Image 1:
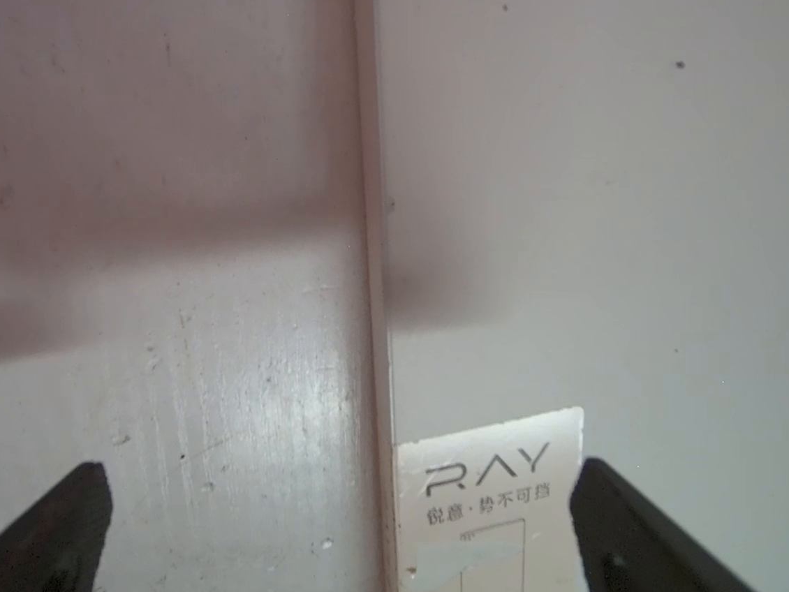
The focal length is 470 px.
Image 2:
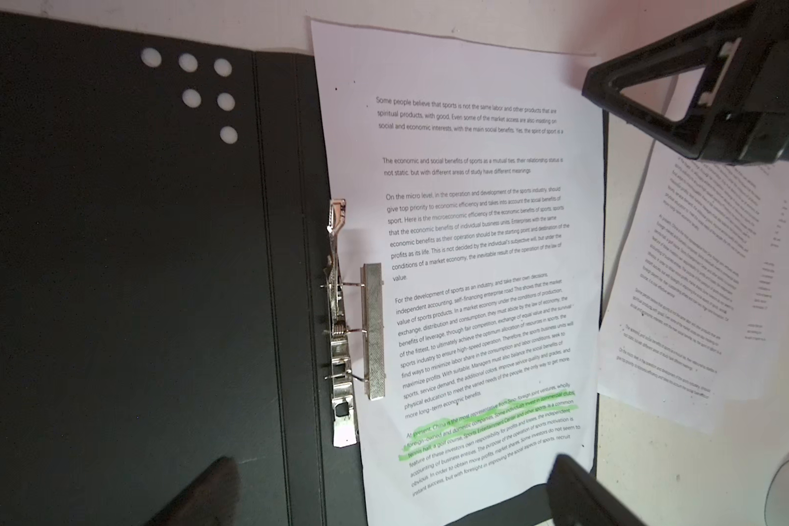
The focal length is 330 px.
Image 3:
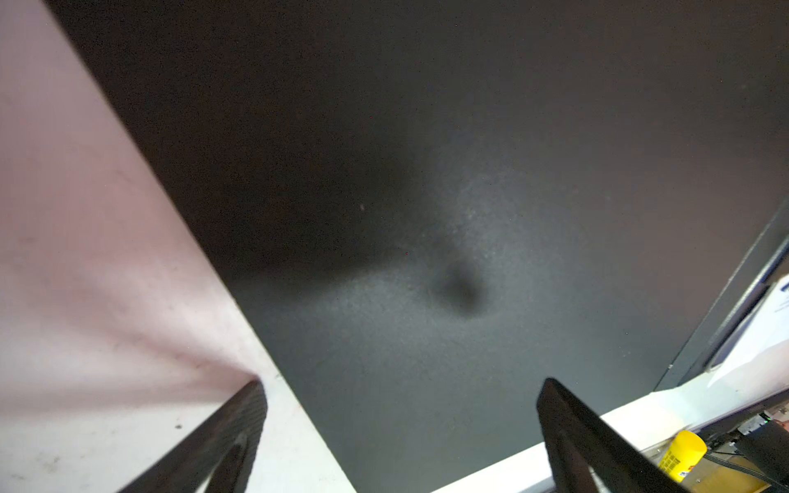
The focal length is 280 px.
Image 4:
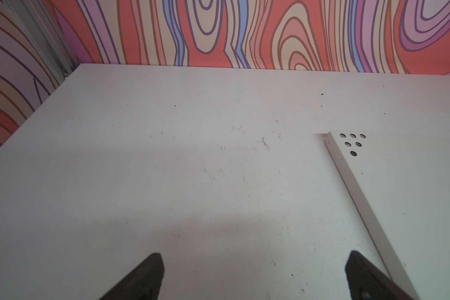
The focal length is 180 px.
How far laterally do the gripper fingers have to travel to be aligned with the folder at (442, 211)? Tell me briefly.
Looks like 20.3 centimeters right.
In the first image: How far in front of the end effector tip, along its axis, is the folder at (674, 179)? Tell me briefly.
Around 6.8 centimeters forward.
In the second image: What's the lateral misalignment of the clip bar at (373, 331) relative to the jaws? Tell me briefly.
Around 0.5 centimeters left.
